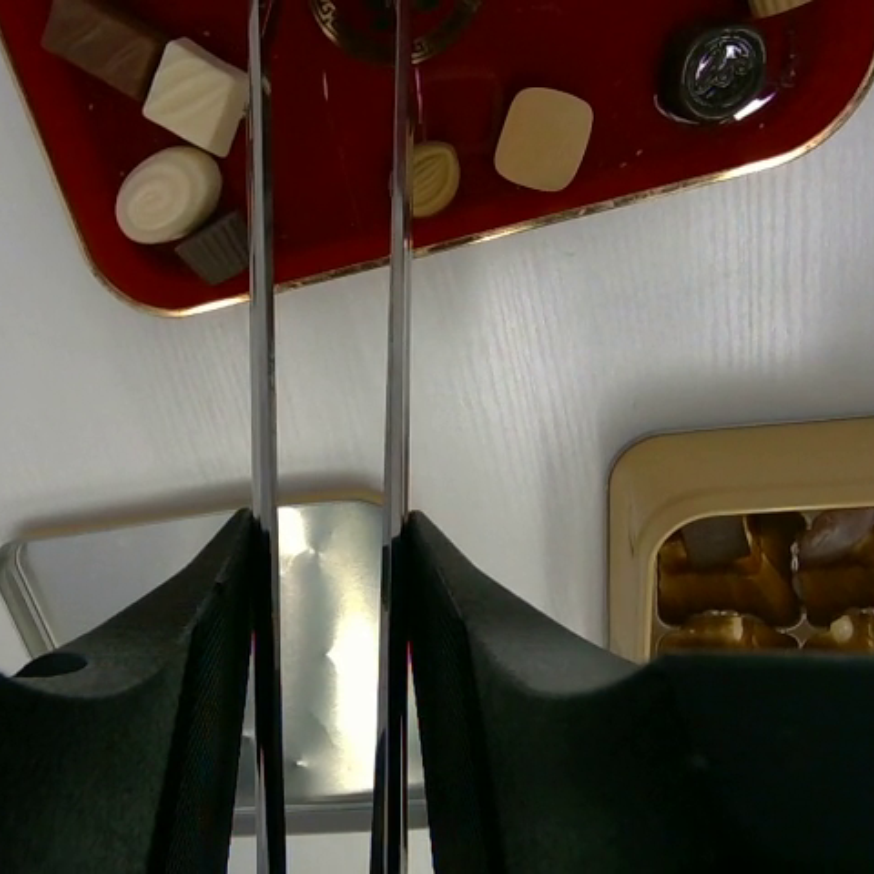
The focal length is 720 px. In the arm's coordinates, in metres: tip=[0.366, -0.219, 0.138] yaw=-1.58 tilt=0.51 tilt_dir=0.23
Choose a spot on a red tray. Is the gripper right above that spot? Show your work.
Red tray: at (596, 50)
Where the gripper would land: (375, 366)
Gap right in the picture ≈ 0.064 m
Gap up in the picture ≈ 0.102 m
Picture right, in the arm's axes = (cos(yaw), sin(yaw)) = (cos(-1.58), sin(-1.58)) = (-0.009, -1.000)
Picture up, in the arm's axes = (-sin(yaw), cos(yaw)) = (1.000, -0.009)
Move = gap right · picture right + gap up · picture up = 0.064 · (-0.009, -1.000) + 0.102 · (1.000, -0.009) = (0.101, -0.065) m
New position = tip + move = (0.366, -0.219) + (0.101, -0.065) = (0.467, -0.284) m
Length of the move = √(0.101² + (-0.065)²) = 0.120 m
Lined up (within 0.02 m)? 0.120 ≥ 0.02, so no
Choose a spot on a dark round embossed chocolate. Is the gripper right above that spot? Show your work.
Dark round embossed chocolate: at (714, 68)
Where the gripper would land: (375, 366)
Gap right in the picture ≈ 0.094 m
Gap up in the picture ≈ 0.095 m
Picture right, in the arm's axes = (cos(yaw), sin(yaw)) = (cos(-1.58), sin(-1.58)) = (-0.009, -1.000)
Picture up, in the arm's axes = (-sin(yaw), cos(yaw)) = (1.000, -0.009)
Move = gap right · picture right + gap up · picture up = 0.094 · (-0.009, -1.000) + 0.095 · (1.000, -0.009) = (0.094, -0.095) m
New position = tip + move = (0.366, -0.219) + (0.094, -0.095) = (0.460, -0.314) m
Length of the move = √(0.094² + (-0.095)²) = 0.134 m
Lined up (within 0.02 m)? 0.134 ≥ 0.02, so no
